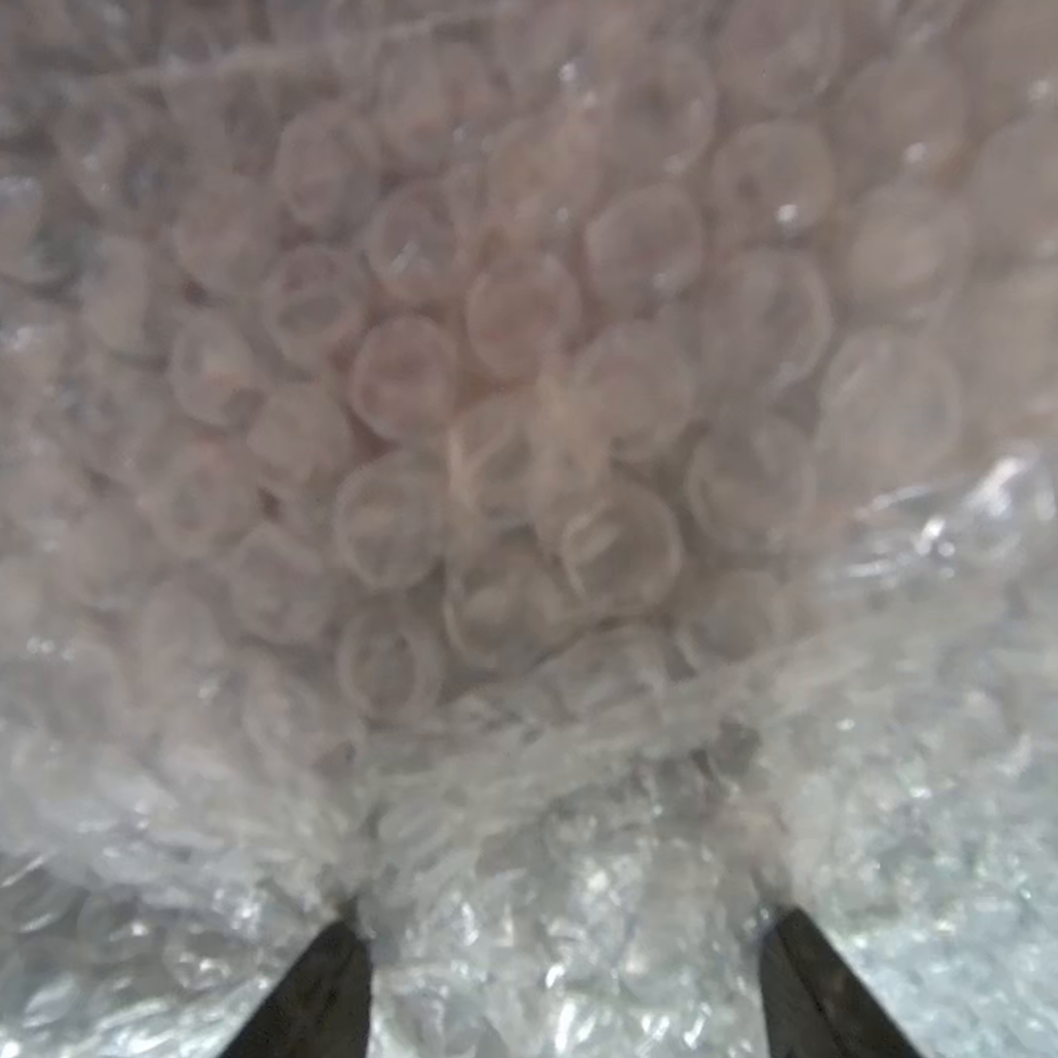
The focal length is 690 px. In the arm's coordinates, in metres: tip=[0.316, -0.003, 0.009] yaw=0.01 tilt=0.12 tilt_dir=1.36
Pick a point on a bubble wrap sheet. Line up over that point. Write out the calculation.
Bubble wrap sheet: pixel (564, 450)
Where the gripper would land: (567, 949)
Gap right in the picture: about 0.000 m
Gap up in the picture: about 0.066 m
Picture right, in the arm's axes = (cos(yaw), sin(yaw)) = (cos(0.01), sin(0.01)) = (1.000, 0.010)
Picture up, in the arm's axes = (-sin(yaw), cos(yaw)) = (-0.010, 1.000)
Move = gap right * picture right + gap up * picture up = 0.000 * (1.000, 0.010) + 0.066 * (-0.010, 1.000) = (-0.001, 0.066) m
New position = tip + move = (0.316, -0.003) + (-0.001, 0.066) = (0.315, 0.063) m
Length of the move = sqrt((-0.001)^2 + 0.066^2) = 0.066 m
Lined up before the move (within 0.02 m)? 0.066 >= 0.02, so no
